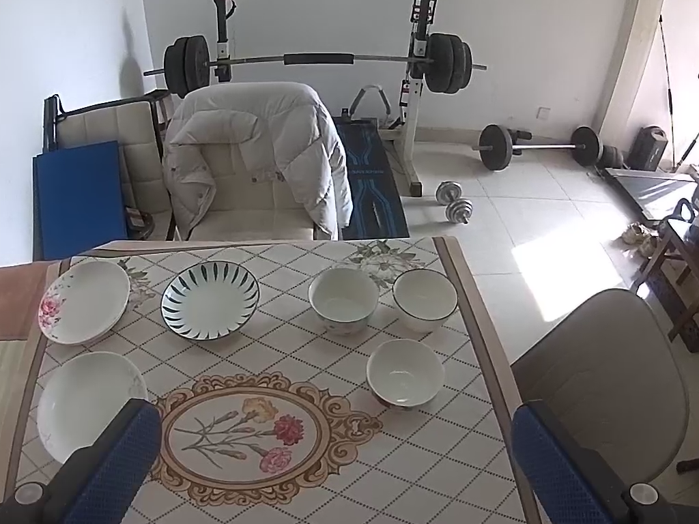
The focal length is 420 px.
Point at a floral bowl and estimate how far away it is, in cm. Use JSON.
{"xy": [343, 298], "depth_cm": 76.1}
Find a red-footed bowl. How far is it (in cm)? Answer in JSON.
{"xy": [405, 373], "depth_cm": 66.1}
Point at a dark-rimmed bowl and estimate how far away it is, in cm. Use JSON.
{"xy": [425, 300], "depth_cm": 76.2}
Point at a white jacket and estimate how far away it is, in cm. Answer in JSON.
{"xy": [258, 147], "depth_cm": 122.3}
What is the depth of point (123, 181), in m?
1.265
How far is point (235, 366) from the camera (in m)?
0.660
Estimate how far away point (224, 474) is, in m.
0.539
